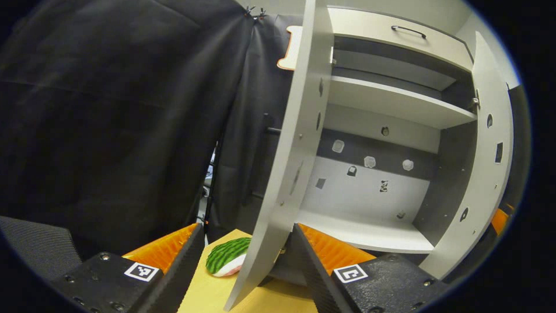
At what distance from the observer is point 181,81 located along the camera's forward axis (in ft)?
1.44

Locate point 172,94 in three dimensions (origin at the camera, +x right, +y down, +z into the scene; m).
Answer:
(-0.288, -0.195, 0.429)

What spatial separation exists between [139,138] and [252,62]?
51.2 centimetres

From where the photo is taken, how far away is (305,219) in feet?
1.73

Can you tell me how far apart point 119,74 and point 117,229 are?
0.48 metres

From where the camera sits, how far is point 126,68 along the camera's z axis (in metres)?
0.28

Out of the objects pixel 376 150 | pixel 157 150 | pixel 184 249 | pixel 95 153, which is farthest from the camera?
pixel 376 150

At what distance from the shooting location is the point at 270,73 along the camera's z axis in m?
0.64

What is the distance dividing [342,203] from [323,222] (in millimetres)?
162

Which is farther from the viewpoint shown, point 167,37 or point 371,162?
point 371,162

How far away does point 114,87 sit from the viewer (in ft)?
0.88

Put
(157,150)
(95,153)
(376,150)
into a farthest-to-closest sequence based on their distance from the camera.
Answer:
1. (376,150)
2. (157,150)
3. (95,153)

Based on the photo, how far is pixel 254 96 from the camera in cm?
65.6

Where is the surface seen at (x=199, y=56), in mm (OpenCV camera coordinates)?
(-229, -342, 452)

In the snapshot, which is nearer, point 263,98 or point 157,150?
point 157,150

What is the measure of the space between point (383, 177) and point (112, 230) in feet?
2.93

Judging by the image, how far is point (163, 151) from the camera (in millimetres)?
460

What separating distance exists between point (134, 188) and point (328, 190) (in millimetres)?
636

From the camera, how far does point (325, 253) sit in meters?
0.10

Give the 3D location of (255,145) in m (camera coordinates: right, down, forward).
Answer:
(-0.082, -0.045, 0.686)

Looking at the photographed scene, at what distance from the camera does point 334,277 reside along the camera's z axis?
0.232ft

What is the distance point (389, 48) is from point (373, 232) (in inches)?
24.11

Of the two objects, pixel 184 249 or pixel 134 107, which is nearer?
pixel 184 249
